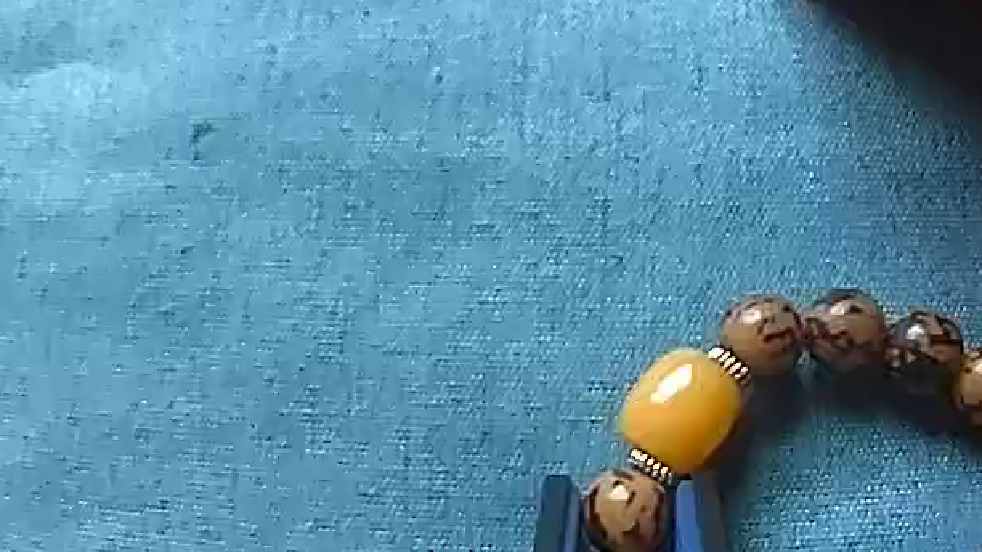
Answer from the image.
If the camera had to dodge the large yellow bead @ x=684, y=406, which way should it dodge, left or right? Left
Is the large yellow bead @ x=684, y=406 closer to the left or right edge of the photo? Right
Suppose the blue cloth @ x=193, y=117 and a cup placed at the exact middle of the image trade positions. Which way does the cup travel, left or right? Left
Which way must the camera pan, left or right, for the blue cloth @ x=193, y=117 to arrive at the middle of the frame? Left
